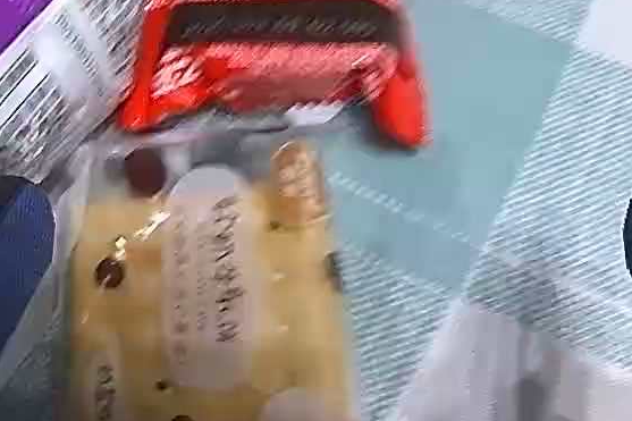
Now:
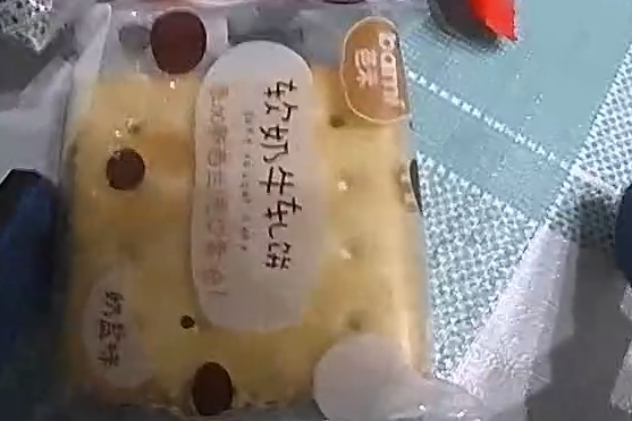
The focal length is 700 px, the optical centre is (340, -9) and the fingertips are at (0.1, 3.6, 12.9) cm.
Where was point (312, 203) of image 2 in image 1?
[253, 290]
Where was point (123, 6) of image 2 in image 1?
[105, 142]
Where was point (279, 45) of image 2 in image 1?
[224, 169]
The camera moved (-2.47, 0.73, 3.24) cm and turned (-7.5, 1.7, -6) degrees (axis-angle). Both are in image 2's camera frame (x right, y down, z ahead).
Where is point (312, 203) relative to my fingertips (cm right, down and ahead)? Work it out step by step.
Same point in image 1: (253, 290)
Lens distortion: too large to triangulate
Depth: about 11.8 cm
Right of the camera = (x - centre x) * depth / focal length = (312 - 340) * 11.8 / 700 = -0.5 cm
Down from the camera = (y - centre y) * depth / focal length = (203 - (-9)) * 11.8 / 700 = 3.6 cm
Offset = (right, down, depth) - fingertips = (-0.5, 3.6, 11.8) - (0.1, 3.6, 12.9) = (-0.6, 0.0, -1.1) cm
Between the fingers? yes
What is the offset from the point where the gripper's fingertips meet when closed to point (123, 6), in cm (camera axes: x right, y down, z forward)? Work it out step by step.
Same point in image 1: (105, 142)
Lens distortion: too large to triangulate
Depth: about 14.6 cm
Right of the camera: about -4.7 cm
Down from the camera: about 0.3 cm
Offset = (right, down, depth) - fingertips = (-4.7, 0.3, 14.6) - (0.1, 3.6, 12.9) = (-4.8, -3.3, 1.7) cm
Between the fingers? no
